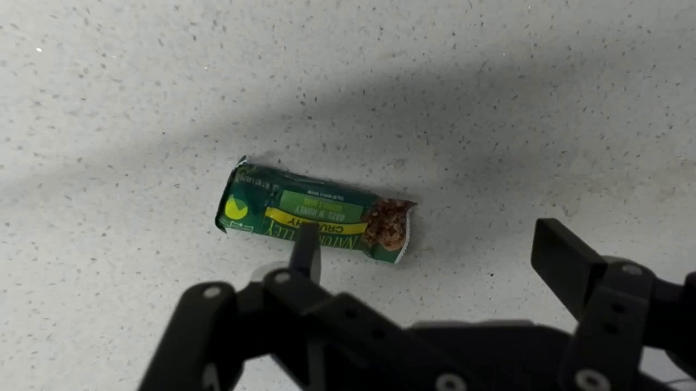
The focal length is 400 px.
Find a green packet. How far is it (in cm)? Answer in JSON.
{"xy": [274, 199], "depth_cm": 23.7}
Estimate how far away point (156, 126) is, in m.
0.231
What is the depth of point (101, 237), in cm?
25.3
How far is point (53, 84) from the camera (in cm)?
21.2
